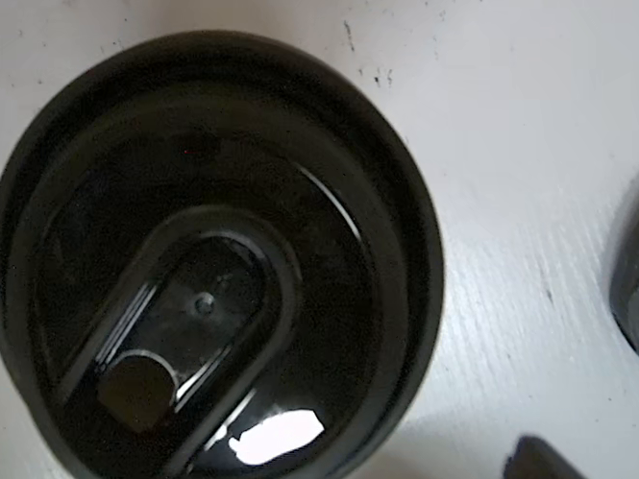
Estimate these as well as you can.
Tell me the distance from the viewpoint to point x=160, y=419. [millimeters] approx. 120mm
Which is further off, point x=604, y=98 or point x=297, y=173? point x=604, y=98
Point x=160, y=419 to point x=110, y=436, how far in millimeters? approx. 9mm
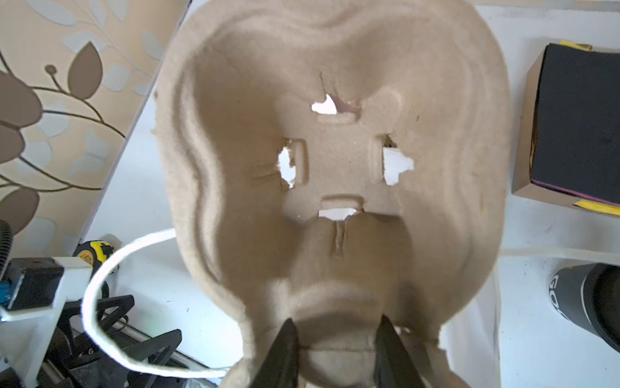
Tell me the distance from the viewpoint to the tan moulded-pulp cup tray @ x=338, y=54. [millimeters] approx. 79mm
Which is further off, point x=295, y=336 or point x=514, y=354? point x=514, y=354
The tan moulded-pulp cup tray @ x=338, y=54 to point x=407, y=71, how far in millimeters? approx. 24mm
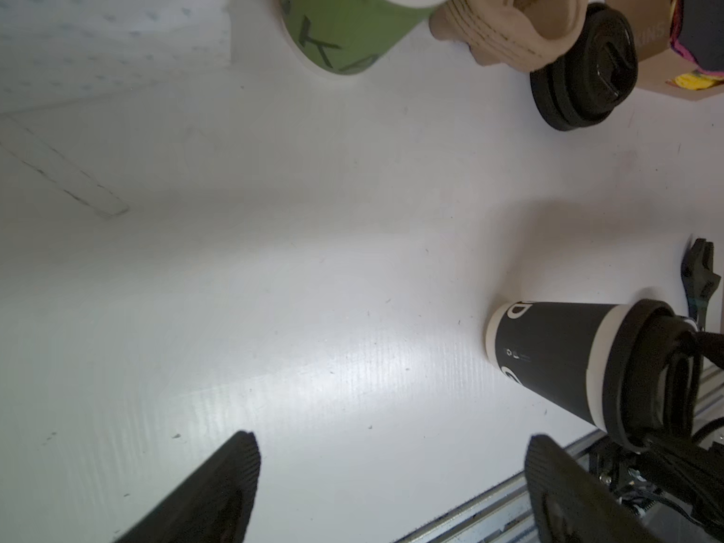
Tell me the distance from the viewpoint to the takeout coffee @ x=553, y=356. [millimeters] approx. 204mm
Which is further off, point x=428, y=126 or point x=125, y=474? point x=428, y=126
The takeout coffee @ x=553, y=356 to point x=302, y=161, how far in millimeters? approx. 208mm
